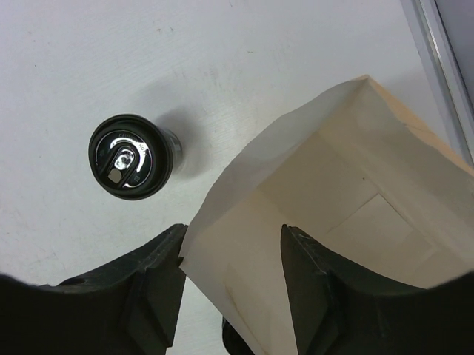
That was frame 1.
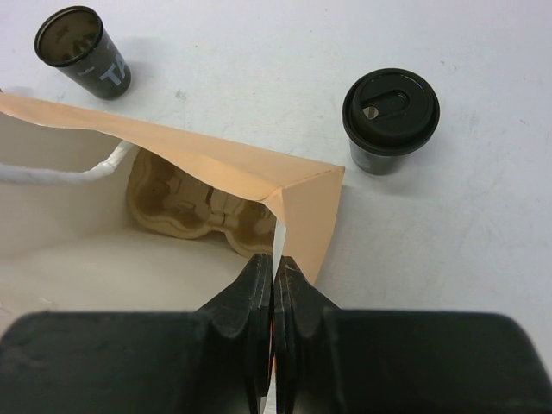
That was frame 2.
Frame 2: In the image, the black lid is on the right.
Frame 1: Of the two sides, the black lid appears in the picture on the left.
